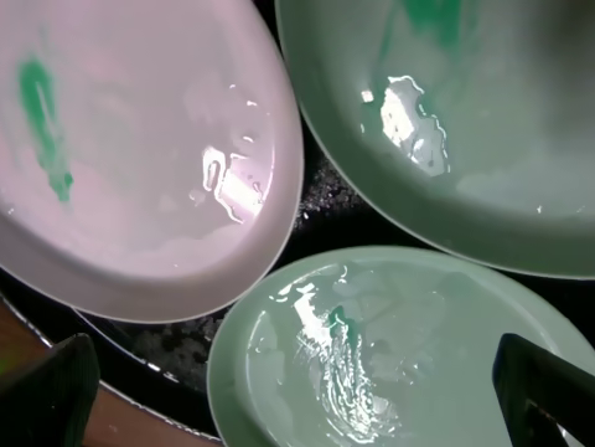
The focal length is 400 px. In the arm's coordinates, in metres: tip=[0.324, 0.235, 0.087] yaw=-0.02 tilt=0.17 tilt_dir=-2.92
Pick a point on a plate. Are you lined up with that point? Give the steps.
Plate: pixel (355, 349)
Going straight down, the gripper lands at: (326, 205)
Error right in the image ≈ 0.018 m
Error up in the image ≈ -0.075 m
Image right, in the arm's axes = (cos(yaw), sin(yaw)) = (cos(-0.02), sin(-0.02)) = (1.000, -0.020)
Image up, in the arm's axes = (-sin(yaw), cos(yaw)) = (0.020, 1.000)
Move = error right × image right + error up × image up = 0.018 × (1.000, -0.020) + (-0.075) × (0.020, 1.000) = (0.016, -0.075) m
Target = tip + move = (0.324, 0.235) + (0.016, -0.075) = (0.340, 0.160) m
Length of the move = √(0.016² + (-0.075)²) = 0.077 m
Lined up (within 0.02 m)? 0.077 ≥ 0.02, so no
